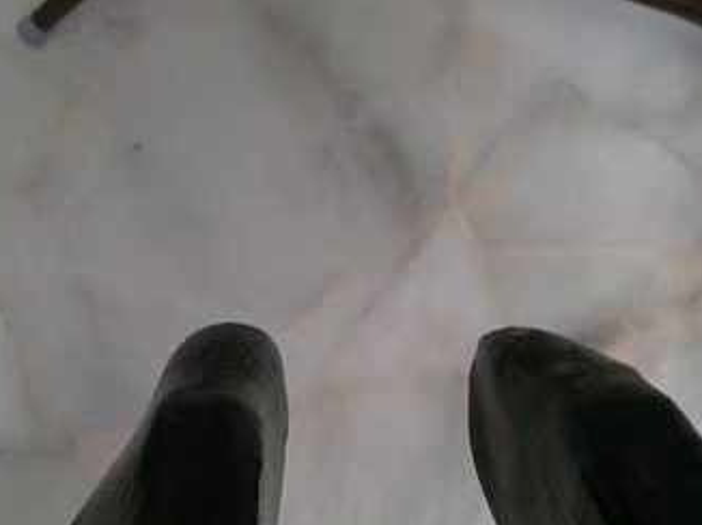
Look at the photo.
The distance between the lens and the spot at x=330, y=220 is 74 centimetres.
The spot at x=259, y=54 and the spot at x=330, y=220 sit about 17 centimetres from each other.
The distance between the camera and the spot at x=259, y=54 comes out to 79 centimetres.
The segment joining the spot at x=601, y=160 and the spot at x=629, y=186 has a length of 3 centimetres.
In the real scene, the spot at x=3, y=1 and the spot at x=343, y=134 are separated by 35 centimetres, point to point.
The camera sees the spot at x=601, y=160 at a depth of 77 centimetres.
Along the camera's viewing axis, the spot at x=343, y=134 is 77 centimetres out.
